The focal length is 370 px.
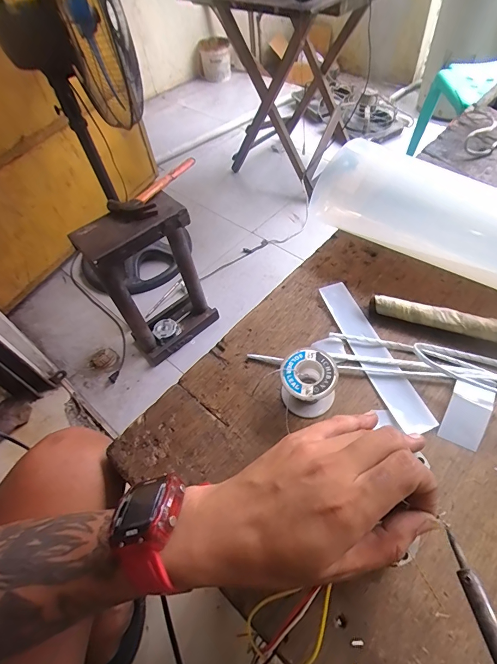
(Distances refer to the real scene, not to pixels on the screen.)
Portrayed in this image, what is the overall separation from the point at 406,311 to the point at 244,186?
1.415 meters

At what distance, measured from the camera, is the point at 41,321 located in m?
1.371

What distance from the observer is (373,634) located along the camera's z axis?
0.252 meters

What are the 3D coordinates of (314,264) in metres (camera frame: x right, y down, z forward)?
(0.082, -0.084, 0.448)

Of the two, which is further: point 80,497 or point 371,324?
point 371,324

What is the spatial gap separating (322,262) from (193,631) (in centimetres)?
66.5

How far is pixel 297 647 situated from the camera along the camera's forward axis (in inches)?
9.96

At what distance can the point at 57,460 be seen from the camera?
1.126 ft

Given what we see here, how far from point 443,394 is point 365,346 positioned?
8.3 cm

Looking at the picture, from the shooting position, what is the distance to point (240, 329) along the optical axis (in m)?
0.408

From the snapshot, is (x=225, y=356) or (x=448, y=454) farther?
(x=225, y=356)

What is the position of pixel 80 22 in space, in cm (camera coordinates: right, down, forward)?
(-38.5, -71.0, 83.3)

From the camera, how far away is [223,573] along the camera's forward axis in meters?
0.217

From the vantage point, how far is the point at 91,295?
136.8 centimetres

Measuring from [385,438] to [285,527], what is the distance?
0.077 m

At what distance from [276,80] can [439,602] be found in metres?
1.406

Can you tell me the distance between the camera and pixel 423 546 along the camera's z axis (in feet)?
0.907

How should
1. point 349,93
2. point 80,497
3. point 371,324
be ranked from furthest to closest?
point 349,93 → point 371,324 → point 80,497

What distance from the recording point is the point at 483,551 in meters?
0.270

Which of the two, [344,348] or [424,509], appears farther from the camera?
[344,348]

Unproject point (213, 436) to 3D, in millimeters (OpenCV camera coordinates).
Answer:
(-32, 95, 343)

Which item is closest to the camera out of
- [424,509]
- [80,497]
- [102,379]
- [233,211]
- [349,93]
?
[424,509]

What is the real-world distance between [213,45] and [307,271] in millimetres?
2340
